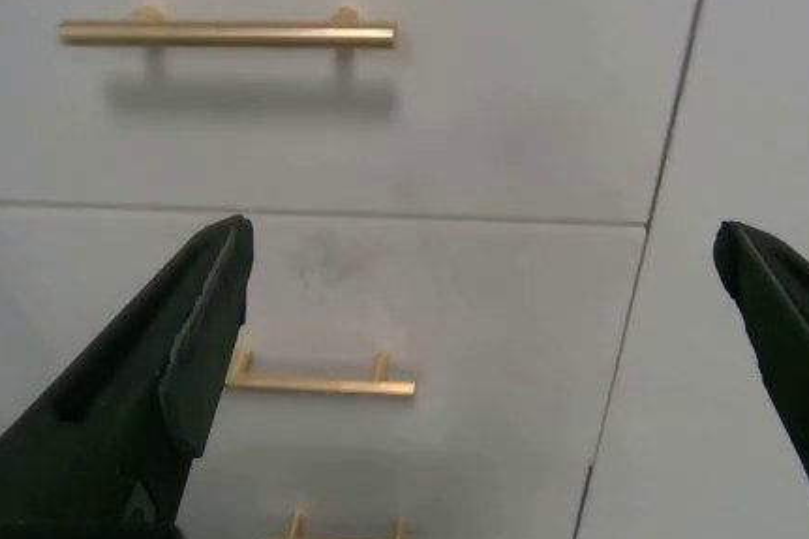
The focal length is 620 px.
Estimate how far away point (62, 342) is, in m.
0.45
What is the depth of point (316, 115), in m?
0.32
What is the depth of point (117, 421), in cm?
8.0
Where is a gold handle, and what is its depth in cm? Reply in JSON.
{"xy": [149, 29], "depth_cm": 26.3}
